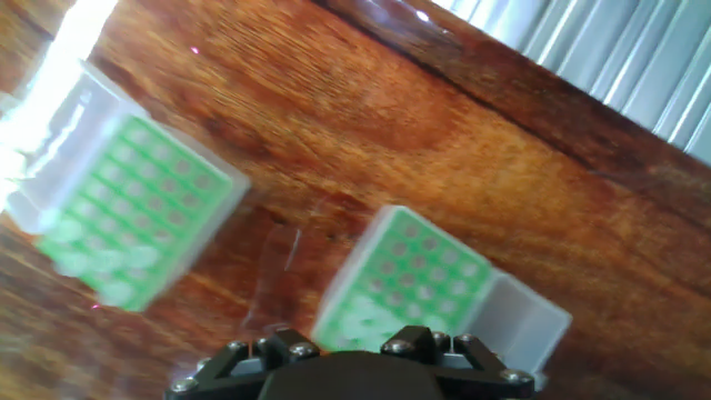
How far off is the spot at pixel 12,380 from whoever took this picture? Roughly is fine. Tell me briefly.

46 cm, roughly.

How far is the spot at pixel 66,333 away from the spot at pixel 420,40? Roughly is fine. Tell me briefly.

About 42 cm, straight-line.

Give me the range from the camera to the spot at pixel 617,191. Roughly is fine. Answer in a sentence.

It's 45 cm away.

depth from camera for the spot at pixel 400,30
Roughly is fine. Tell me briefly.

45 cm or so.

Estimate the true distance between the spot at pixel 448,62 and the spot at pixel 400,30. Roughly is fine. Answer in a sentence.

I get 5 cm.

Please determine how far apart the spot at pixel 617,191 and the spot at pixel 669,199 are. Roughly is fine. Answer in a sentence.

It comes to 5 cm.

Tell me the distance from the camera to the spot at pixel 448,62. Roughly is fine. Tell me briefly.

Close to 45 cm.

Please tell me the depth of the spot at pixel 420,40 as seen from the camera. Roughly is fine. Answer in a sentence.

I'd estimate 45 cm.

